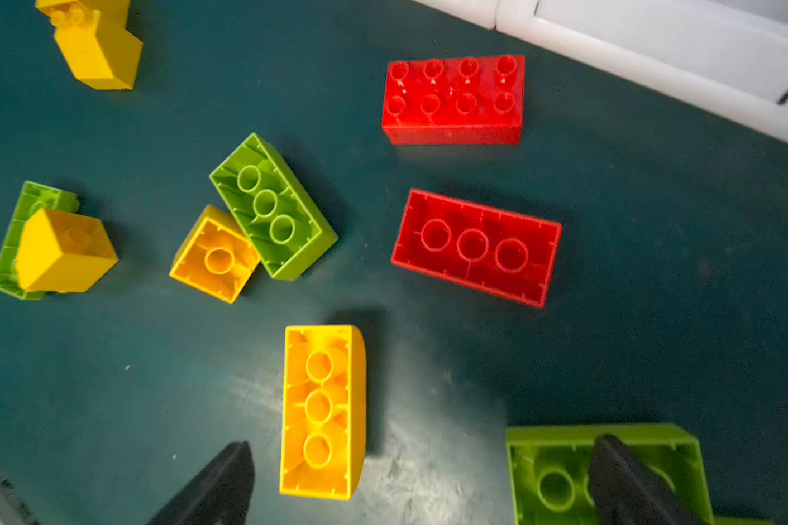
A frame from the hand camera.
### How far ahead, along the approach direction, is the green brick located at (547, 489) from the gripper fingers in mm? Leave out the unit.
25

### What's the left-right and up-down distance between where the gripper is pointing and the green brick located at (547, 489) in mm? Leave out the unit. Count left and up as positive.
-54, -51

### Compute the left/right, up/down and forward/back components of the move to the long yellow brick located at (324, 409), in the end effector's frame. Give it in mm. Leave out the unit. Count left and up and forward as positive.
35, -50, 59

